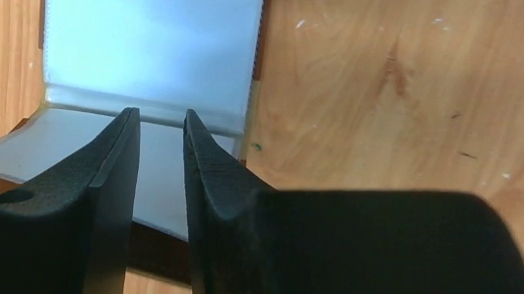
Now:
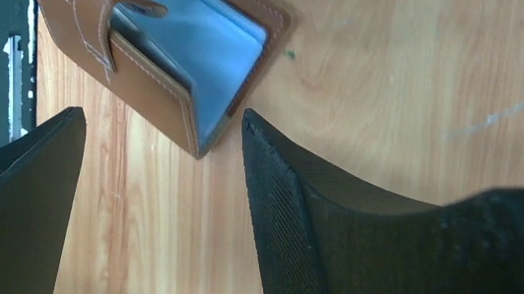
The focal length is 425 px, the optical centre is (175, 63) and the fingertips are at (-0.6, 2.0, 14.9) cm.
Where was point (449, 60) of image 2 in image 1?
[398, 173]
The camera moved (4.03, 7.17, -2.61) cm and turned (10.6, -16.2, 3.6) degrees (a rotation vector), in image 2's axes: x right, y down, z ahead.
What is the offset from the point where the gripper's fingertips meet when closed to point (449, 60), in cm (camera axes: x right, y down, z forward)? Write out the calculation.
In image 1: (398, 173)
Lens distortion: small
Without the rotation = (398, 173) rotated by (-10.6, 16.2, -3.6) degrees = (624, 278)
Parallax in y = 278 - 60 = 218 px
Pixels from centre = 278 - 63 = 215 px
Depth = (focal length * move down - pixels from centre * move ahead) / parallax = (425 * 7.17 - 215 * (-2.61)) / 218 = (3047.25 - (-561.15)) / 218 = 3608.4 / 218 = 16.6 cm
Right of the camera = (x - centre x) * depth / focal length = (449 - 175) * 16.6 / 425 = 10.7 cm
Down from the camera = (y - centre y) * depth / focal length = (60 - 63) * 16.6 / 425 = -0.1 cm
From the fingertips = (right, down, depth) - fingertips = (10.7, -0.1, 16.6) - (-0.6, 2.0, 14.9) = (11.3, -2.1, 1.7) cm
Is that point where the fingertips would close? no
